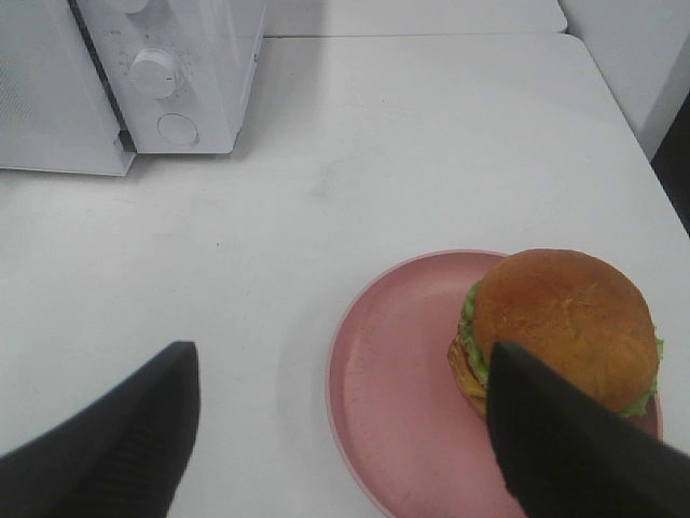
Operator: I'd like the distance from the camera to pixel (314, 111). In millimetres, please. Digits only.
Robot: 591
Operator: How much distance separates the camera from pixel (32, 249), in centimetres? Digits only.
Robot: 46.5
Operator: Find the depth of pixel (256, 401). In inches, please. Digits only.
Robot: 14.5
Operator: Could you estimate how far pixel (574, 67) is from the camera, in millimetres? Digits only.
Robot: 639
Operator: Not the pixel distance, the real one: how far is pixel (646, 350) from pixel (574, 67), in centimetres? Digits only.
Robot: 45.9
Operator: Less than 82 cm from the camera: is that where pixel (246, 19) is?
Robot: Yes
